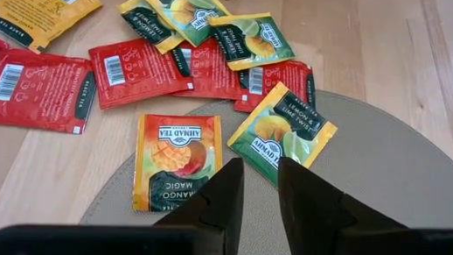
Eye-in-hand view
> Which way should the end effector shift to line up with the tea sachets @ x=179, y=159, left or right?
My answer: left.
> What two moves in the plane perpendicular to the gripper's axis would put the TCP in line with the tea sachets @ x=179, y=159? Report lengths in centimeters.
Move the gripper 5.4cm left and 4.5cm down.
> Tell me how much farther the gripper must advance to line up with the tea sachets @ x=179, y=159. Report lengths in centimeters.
About 9.7cm, forward only.
